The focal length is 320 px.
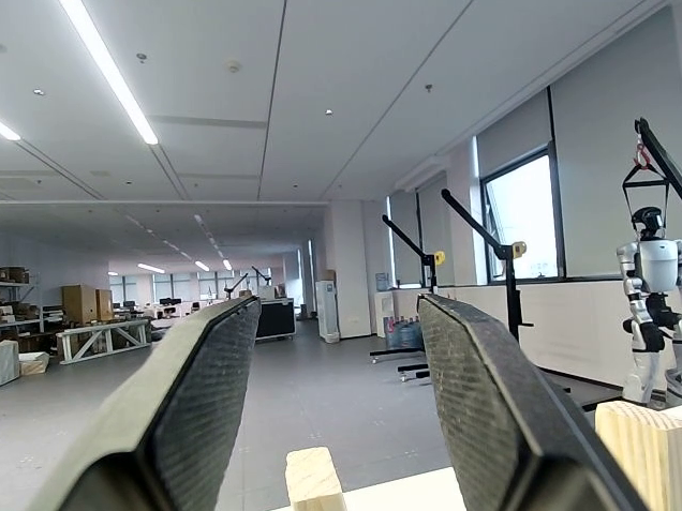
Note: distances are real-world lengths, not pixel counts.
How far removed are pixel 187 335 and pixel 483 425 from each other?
0.066 metres

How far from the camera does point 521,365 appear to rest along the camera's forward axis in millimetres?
64

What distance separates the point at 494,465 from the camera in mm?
64

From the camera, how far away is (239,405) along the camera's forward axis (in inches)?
3.51

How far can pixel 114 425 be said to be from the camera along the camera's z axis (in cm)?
5.6

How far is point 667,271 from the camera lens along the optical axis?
5.634 ft

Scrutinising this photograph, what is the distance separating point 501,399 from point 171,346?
0.068 m

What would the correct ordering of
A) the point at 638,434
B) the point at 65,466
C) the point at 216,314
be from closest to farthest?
the point at 65,466
the point at 216,314
the point at 638,434

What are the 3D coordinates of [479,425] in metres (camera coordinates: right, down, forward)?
(0.029, 0.036, 0.067)

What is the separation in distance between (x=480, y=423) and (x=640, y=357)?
7.786 feet

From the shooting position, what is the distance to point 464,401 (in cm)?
7.0

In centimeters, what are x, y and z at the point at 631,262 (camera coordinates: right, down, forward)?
(159.8, 4.3, 178.9)

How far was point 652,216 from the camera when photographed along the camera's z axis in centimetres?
176.2

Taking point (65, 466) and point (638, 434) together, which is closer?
point (65, 466)

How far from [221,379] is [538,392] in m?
0.068

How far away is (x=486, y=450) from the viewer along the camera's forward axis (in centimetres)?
6.5

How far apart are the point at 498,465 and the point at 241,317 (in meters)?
0.068

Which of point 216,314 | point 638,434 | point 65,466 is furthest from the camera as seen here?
point 638,434

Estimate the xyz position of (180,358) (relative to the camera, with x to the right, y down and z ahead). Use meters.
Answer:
(-0.033, 0.021, 0.066)

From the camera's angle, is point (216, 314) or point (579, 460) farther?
point (216, 314)

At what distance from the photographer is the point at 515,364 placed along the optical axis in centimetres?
6.4
